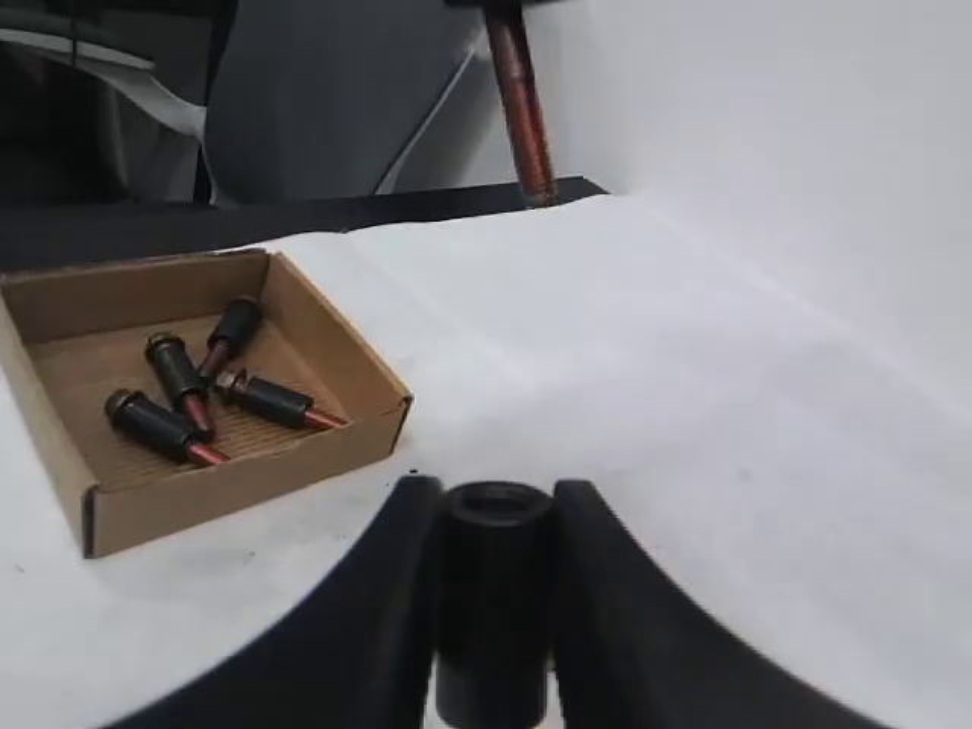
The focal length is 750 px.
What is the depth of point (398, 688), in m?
0.072
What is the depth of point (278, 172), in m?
1.073
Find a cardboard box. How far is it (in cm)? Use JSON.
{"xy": [76, 325], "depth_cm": 40.9}
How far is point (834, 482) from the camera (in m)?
0.498
